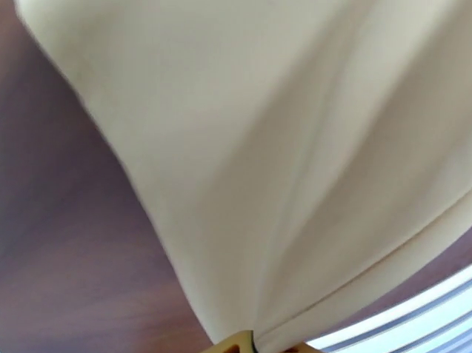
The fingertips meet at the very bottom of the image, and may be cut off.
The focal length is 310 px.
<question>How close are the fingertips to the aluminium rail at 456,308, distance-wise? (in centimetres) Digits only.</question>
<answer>14.3</answer>
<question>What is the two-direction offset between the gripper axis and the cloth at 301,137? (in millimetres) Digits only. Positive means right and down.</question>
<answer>[13, -41]</answer>
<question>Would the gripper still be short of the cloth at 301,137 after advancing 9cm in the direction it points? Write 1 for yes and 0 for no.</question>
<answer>0</answer>
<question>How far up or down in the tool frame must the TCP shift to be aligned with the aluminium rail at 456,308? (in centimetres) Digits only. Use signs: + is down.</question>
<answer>6.0</answer>
